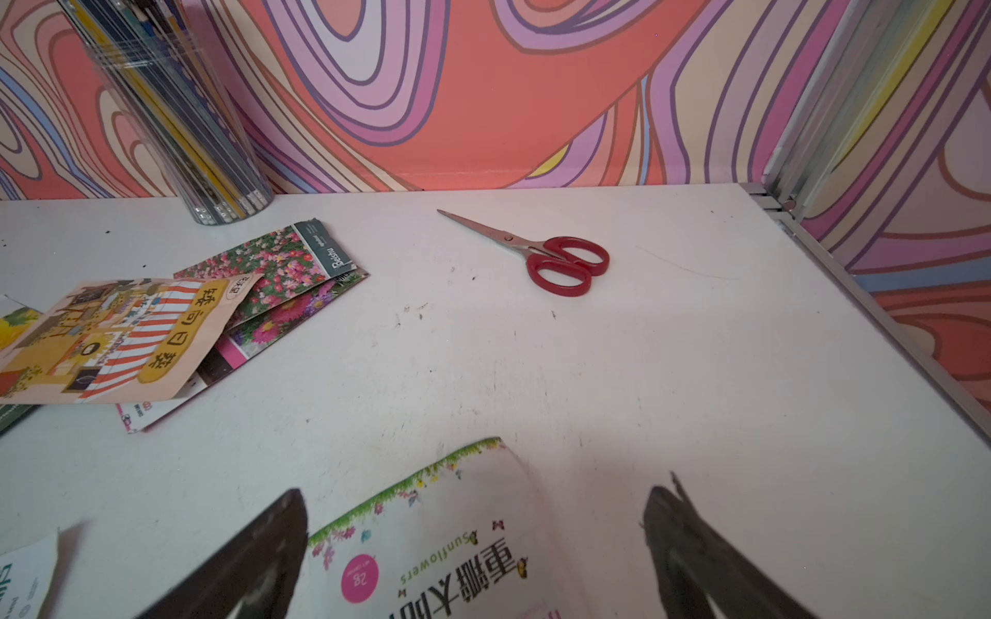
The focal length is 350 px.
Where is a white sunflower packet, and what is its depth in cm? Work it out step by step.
Pixel: (456, 535)
Opposite edges: (322, 527), (552, 527)
Size in the image = 552 - 322 = 230 px
Actual size ≈ 10.8 cm
Distance = focal length * actual size / size in the image = 350 * 10.8 / 230 = 16.4 cm
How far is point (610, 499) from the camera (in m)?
0.166
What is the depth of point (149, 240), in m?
0.358
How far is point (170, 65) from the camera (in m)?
0.292
